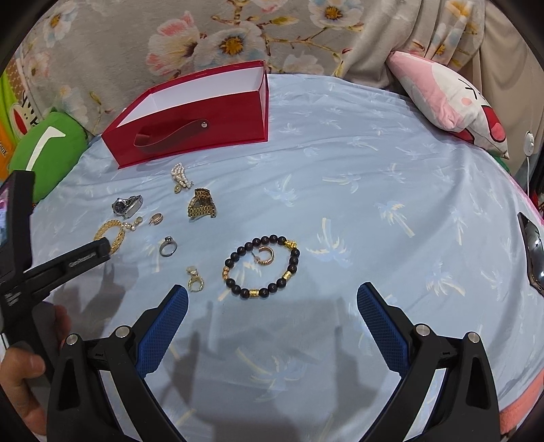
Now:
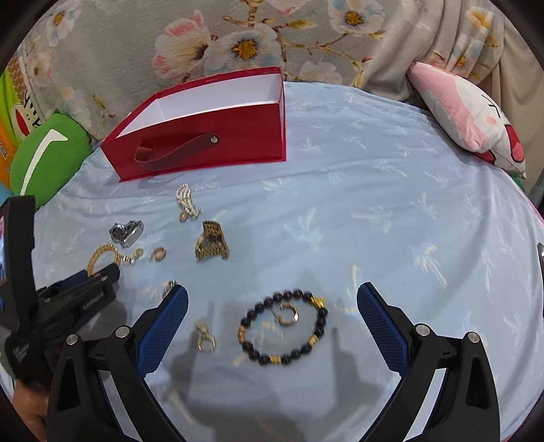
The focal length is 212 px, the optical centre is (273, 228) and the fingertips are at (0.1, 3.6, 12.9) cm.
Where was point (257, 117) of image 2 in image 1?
[241, 103]
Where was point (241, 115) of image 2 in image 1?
[227, 102]
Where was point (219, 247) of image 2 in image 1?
[208, 207]
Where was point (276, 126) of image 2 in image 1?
[258, 111]
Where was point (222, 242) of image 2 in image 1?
[211, 203]
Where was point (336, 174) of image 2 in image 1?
[311, 149]
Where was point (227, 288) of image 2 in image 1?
[215, 238]
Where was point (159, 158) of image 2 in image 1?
[156, 142]
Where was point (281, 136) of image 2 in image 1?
[262, 119]
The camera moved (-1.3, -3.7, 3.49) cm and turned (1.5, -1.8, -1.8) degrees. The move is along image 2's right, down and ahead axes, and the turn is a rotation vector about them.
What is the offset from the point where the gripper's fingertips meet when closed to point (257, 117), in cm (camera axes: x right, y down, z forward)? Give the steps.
Match in image 1: (241, 103)
Lens distortion: too large to triangulate
Depth: about 24.3 cm
Right of the camera: about -2.0 cm
Down from the camera: about -14.3 cm
From the fingertips = (right, down, depth) - fingertips = (-2.0, -14.3, 24.3) - (0.1, 3.6, 12.9) = (-2.1, -17.9, 11.4) cm
Would the fingertips close on that exact spot? no
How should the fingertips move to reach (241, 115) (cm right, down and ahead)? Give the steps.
Match in image 1: (227, 102)
Lens distortion: too large to triangulate
Depth: about 24.1 cm
Right of the camera: about -4.1 cm
Down from the camera: about -14.6 cm
From the fingertips = (right, down, depth) - fingertips = (-4.1, -14.6, 24.1) - (0.1, 3.6, 12.9) = (-4.2, -18.2, 11.2) cm
Would the fingertips close on that exact spot? no
